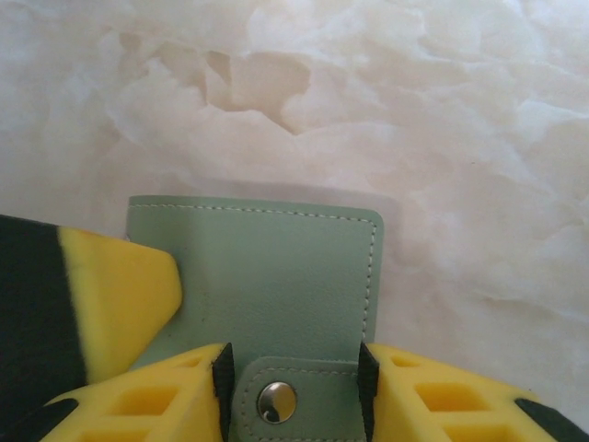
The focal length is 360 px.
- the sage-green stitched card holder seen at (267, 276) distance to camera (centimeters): 10
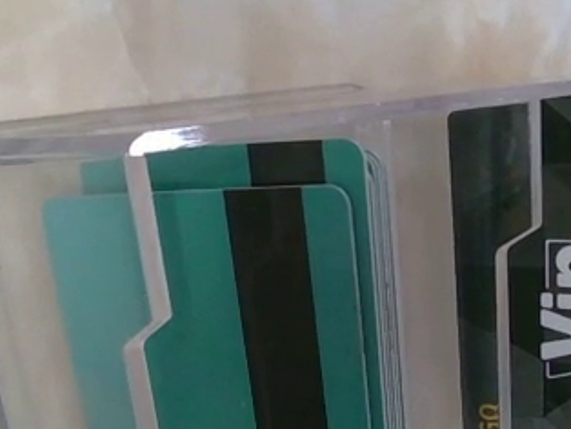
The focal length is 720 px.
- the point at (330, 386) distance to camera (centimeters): 10
